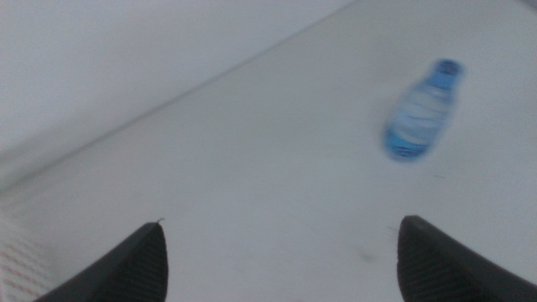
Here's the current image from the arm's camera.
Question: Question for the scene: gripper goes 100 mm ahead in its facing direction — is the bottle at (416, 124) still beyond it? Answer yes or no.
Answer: Yes

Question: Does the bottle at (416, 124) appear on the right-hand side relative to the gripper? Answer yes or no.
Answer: Yes

